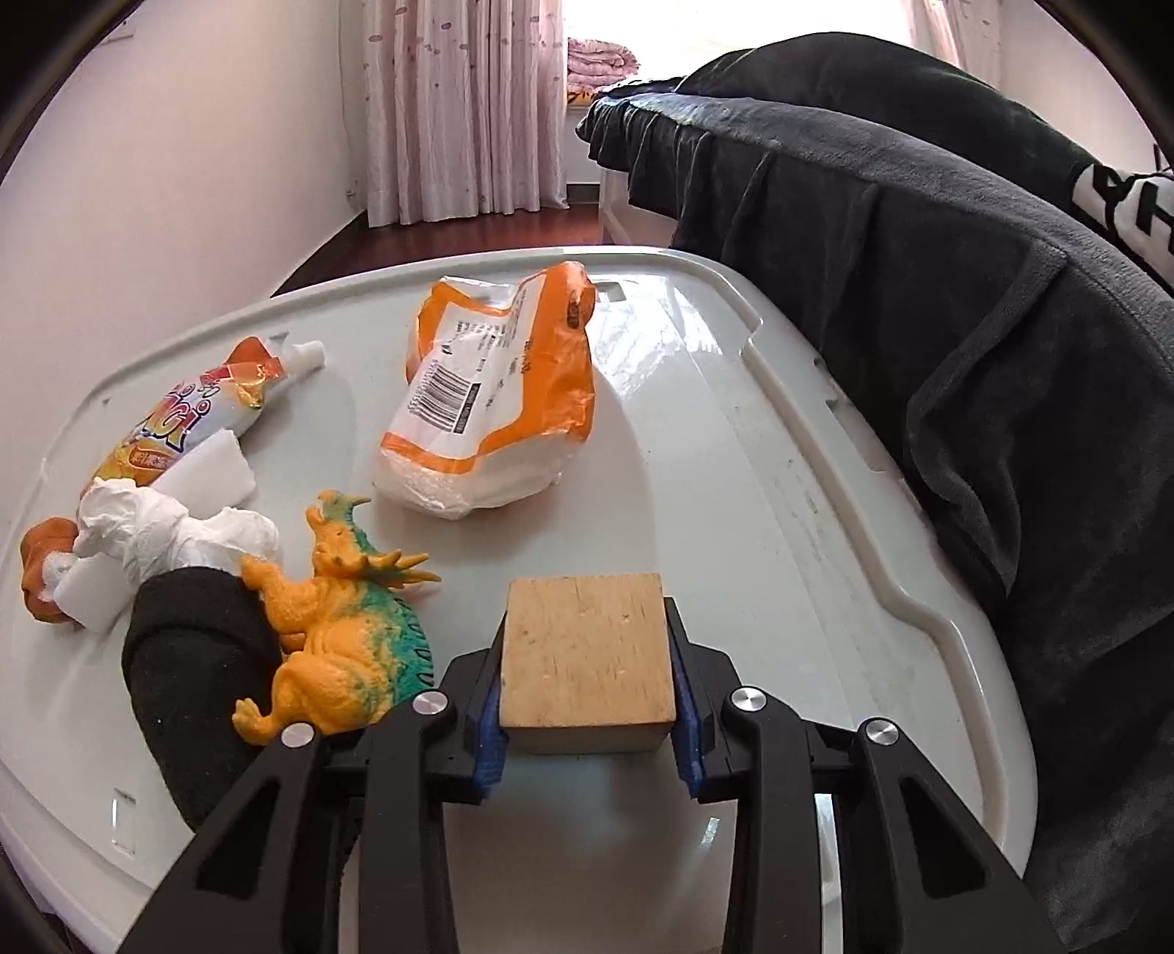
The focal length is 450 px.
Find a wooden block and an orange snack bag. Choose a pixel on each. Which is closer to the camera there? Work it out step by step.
Wooden block: pixel (587, 652), depth ≈ 9.0 cm
Orange snack bag: pixel (499, 396), depth ≈ 13.8 cm
Comparison: 9.0 < 13.8
Answer: wooden block
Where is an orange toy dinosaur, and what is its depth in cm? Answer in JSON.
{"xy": [338, 646], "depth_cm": 8.7}
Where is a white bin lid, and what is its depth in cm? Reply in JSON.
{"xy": [734, 456], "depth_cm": 17.4}
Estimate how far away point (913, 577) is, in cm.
13.0
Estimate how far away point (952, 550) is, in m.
0.130
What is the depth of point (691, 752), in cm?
6.9
